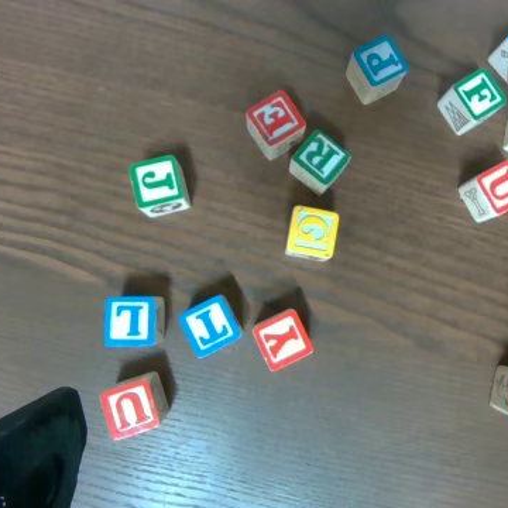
Prompt: If the red-lettered block near x=282, y=337 is pushed straight away from the cube near x=473, y=99, which way does the red-lettered block near x=282, y=337 slide in the image, right or left?
Response: left

Prompt: With x increasing toward the image's left edge, which of the cube near x=473, y=99 or the red-lettered block near x=282, y=337 has the larger x?
Response: the red-lettered block

